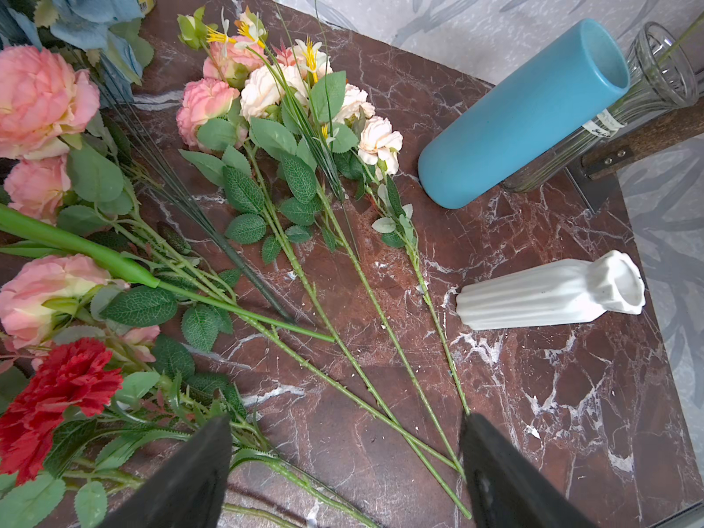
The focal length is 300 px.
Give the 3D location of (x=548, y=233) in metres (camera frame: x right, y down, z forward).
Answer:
(0.349, -0.051, 0.530)

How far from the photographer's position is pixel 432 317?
1.280 ft

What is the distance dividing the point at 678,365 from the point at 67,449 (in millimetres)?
968

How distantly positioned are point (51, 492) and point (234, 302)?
16.2cm

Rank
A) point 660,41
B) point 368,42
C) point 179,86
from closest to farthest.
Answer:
point 179,86
point 660,41
point 368,42

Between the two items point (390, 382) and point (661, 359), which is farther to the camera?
point (661, 359)

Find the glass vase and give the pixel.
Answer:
[656, 87]

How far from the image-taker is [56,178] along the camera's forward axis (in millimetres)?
208

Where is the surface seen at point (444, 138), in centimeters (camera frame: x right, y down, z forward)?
(12.0, -15.2, 38.5)

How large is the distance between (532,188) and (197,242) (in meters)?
0.505

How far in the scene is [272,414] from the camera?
28.8cm

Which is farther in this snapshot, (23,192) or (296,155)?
(296,155)

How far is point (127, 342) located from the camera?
0.735 feet

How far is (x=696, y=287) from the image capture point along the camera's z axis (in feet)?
2.012

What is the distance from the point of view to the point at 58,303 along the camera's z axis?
198 mm

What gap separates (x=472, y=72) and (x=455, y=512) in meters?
0.655

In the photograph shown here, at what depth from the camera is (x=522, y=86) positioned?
29.2 centimetres

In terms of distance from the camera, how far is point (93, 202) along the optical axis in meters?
0.224
